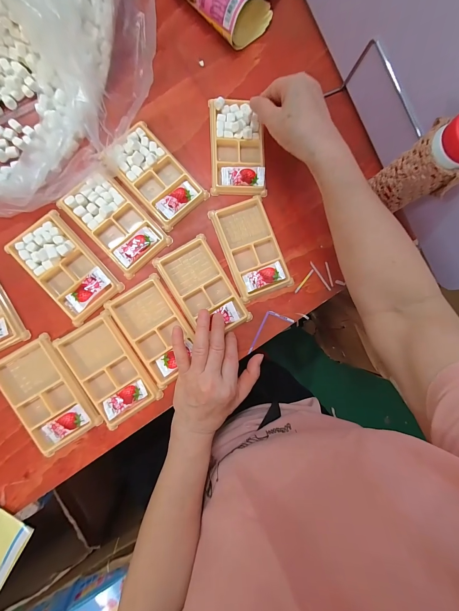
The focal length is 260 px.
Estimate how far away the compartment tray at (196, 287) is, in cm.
36.1
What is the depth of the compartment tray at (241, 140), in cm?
36.9
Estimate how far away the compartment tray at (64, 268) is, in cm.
33.5
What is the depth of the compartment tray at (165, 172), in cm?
35.7
